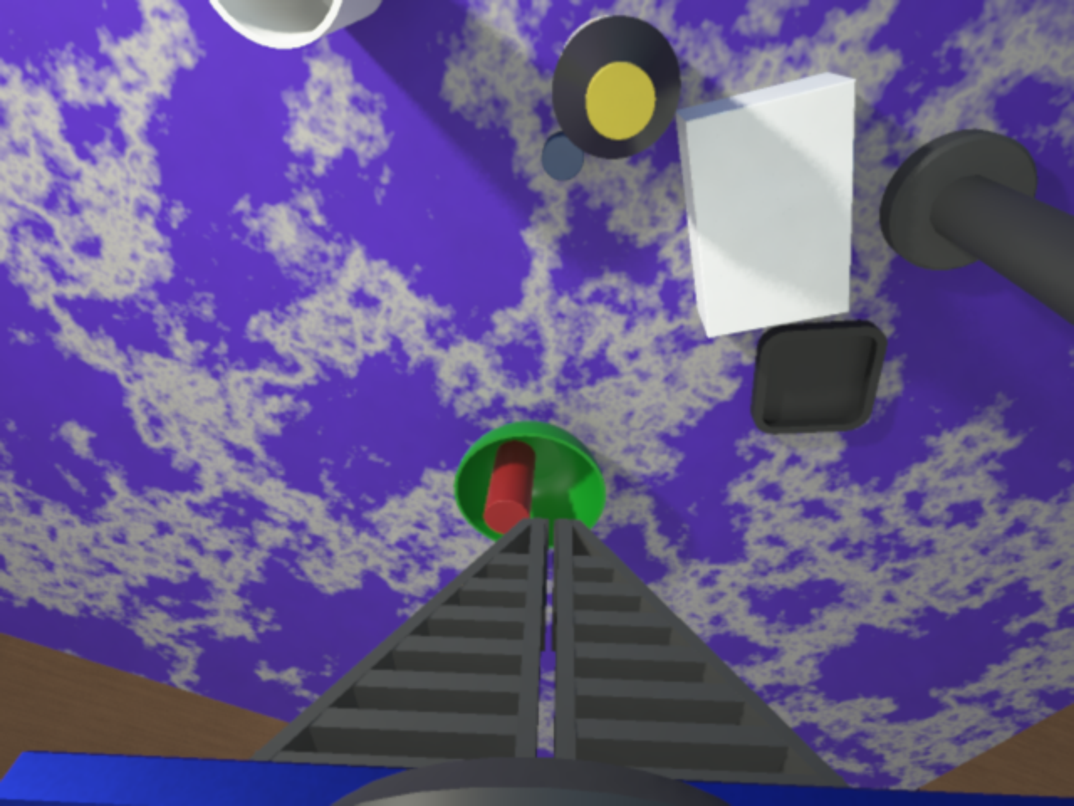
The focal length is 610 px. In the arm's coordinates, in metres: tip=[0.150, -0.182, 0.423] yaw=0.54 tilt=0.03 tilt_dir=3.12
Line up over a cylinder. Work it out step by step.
Cylinder: at (561, 157)
Going straight down, the gripper lands at: (572, 165)
Error right in the picture ≈ -0.008 m
Error up in the picture ≈ 0.005 m
Picture right, in the arm's axes = (cos(yaw), sin(yaw)) = (cos(0.54), sin(0.54)) = (0.858, 0.514)
Picture up, in the arm's axes = (-sin(yaw), cos(yaw)) = (-0.514, 0.858)
Move = error right · picture right + error up · picture up = -0.008 · (0.858, 0.514) + 0.005 · (-0.514, 0.858) = (-0.009, 0.000) m
Goal = tip + move = (0.150, -0.182) + (-0.009, 0.000) = (0.141, -0.182) m
Distance to move = √((-0.009)² + 0.000²) = 0.009 m
Already lined up (within 0.02 m)? 0.009 < 0.02, so yes
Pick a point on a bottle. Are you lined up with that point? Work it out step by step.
Bottle: at (616, 86)
Going straight down, the gripper lands at: (572, 165)
Error right in the picture ≈ 0.018 m
Error up in the picture ≈ 0.058 m
Picture right, in the arm's axes = (cos(yaw), sin(yaw)) = (cos(0.54), sin(0.54)) = (0.858, 0.514)
Picture up, in the arm's axes = (-sin(yaw), cos(yaw)) = (-0.514, 0.858)
Move = error right · picture right + error up · picture up = 0.018 · (0.858, 0.514) + 0.058 · (-0.514, 0.858) = (-0.014, 0.059) m
Goal = tip + move = (0.150, -0.182) + (-0.014, 0.059) = (0.136, -0.123) m
Distance to move = √((-0.014)² + 0.059²) = 0.061 m
Lined up (within 0.02 m)? 0.061 ≥ 0.02, so no
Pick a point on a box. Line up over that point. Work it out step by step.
Box: at (771, 202)
Going straight down, the gripper lands at: (572, 165)
Error right in the picture ≈ 0.125 m
Error up in the picture ≈ -0.015 m
Picture right, in the arm's axes = (cos(yaw), sin(yaw)) = (cos(0.54), sin(0.54)) = (0.858, 0.514)
Picture up, in the arm's axes = (-sin(yaw), cos(yaw)) = (-0.514, 0.858)
Move = error right · picture right + error up · picture up = 0.125 · (0.858, 0.514) + (-0.015) · (-0.514, 0.858) = (0.115, 0.051) m
Goal = tip + move = (0.150, -0.182) + (0.115, 0.051) = (0.265, -0.131) m
Distance to move = √(0.115² + 0.051²) = 0.126 m
Already lined up (within 0.02 m)? 0.126 ≥ 0.02, so no
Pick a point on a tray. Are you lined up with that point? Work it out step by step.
Tray: at (816, 376)
Going straight down, the gripper lands at: (572, 165)
Error right in the picture ≈ 0.205 m
Error up in the picture ≈ -0.165 m
Picture right, in the arm's axes = (cos(yaw), sin(yaw)) = (cos(0.54), sin(0.54)) = (0.858, 0.514)
Picture up, in the arm's axes = (-sin(yaw), cos(yaw)) = (-0.514, 0.858)
Move = error right · picture right + error up · picture up = 0.205 · (0.858, 0.514) + (-0.165) · (-0.514, 0.858) = (0.261, -0.036) m
Goal = tip + move = (0.150, -0.182) + (0.261, -0.036) = (0.411, -0.218) m
Distance to move = √(0.261² + (-0.036)²) = 0.263 m
Lined up (within 0.02 m)? 0.263 ≥ 0.02, so no
